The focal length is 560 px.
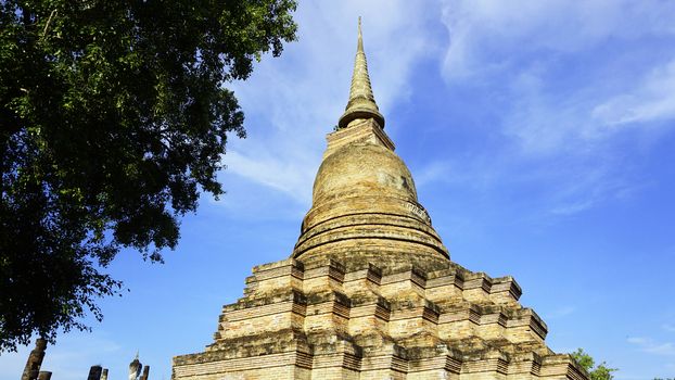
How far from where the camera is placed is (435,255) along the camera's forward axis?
15797 millimetres

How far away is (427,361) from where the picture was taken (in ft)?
36.8

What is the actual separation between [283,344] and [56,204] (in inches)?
200

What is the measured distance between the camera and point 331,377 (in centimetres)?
1088

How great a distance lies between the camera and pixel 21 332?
34.9ft

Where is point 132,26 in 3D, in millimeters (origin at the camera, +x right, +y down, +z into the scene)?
(-3377, -2696, 9164)

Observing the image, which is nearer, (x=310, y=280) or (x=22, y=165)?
(x=22, y=165)

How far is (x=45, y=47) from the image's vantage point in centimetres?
812

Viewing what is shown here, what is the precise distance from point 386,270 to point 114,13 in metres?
8.49

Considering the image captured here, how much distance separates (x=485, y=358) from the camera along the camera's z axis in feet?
37.6

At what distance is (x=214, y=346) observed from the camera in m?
12.8

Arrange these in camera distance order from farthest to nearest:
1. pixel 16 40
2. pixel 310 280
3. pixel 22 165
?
1. pixel 310 280
2. pixel 22 165
3. pixel 16 40

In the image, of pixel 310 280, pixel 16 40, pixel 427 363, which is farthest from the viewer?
pixel 310 280

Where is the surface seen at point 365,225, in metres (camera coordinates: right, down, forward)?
(0.78, 0.99, 15.59)

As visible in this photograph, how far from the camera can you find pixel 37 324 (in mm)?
10727

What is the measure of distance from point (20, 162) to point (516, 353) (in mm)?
10424

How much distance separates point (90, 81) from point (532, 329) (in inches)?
441

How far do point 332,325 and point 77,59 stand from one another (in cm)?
728

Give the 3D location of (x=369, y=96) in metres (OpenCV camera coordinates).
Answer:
(1.27, -3.73, 22.03)

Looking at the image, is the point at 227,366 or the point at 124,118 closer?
the point at 124,118

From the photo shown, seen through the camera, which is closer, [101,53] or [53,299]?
[101,53]

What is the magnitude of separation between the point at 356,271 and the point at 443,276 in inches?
86.7

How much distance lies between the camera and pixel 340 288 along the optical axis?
44.3 ft
